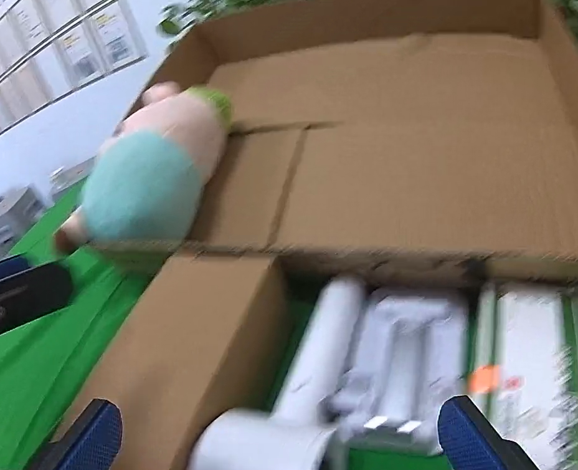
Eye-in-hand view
**Report the depth difference of the spot at 202,159 with respect to the spot at 413,306. (Unit: inches)**
about 3.5 in

**Tell which is farther away: the spot at 90,120 or the spot at 406,96.**
the spot at 90,120

**Give me the depth of the spot at 274,382. (Unit: inches)**
about 9.0 in

**the depth at the spot at 11,220 in inches?**
about 66.7 in

**Looking at this photo, what's the depth of the spot at 311,184 in inches?**
about 12.7 in

**Work out how far the spot at 274,382 is from the spot at 413,306. (Unit: inches)**
about 3.9 in

